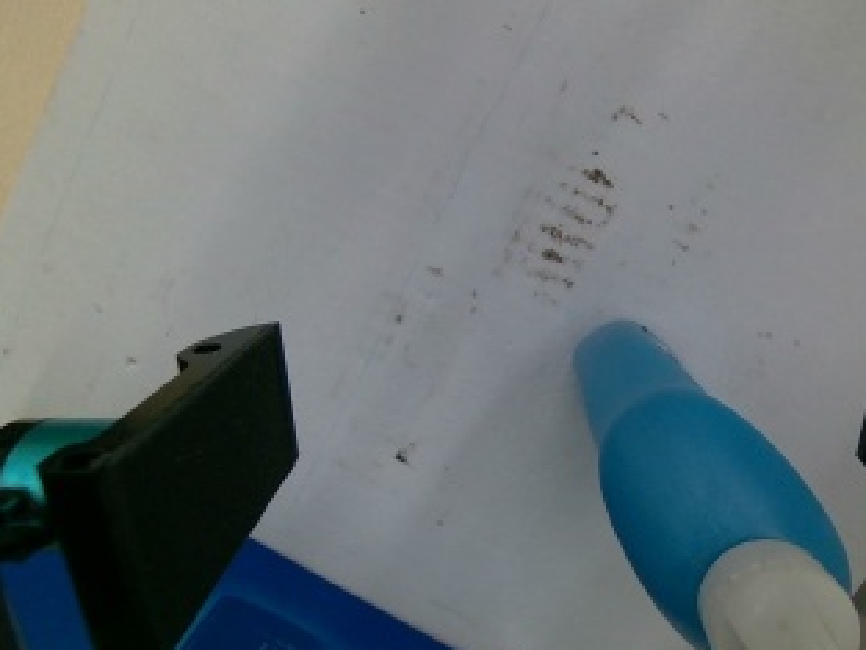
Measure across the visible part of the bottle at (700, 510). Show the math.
Physical size ≈ 5.0 cm
Opposite edges: (629, 559), (783, 456)
Size in pixels = √((783 − 629)² + (559 − 456)²) = 185 px
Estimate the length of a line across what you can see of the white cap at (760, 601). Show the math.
Physical size ≈ 3.3 cm
Opposite edges: (698, 601), (850, 601)
Size in pixels = 850 − 698 = 152 px
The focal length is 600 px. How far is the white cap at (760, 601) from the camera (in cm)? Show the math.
Depth = focal length × physical size / size in pixels = 600 × 3.3 / 152 = 13.0 cm
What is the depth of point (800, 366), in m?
0.312
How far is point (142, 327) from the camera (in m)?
0.319
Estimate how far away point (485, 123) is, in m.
0.299
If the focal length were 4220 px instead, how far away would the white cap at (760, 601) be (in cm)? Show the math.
Depth = focal length × physical size / size in pixels = 4220 × 3.3 / 152 = 91.6 cm
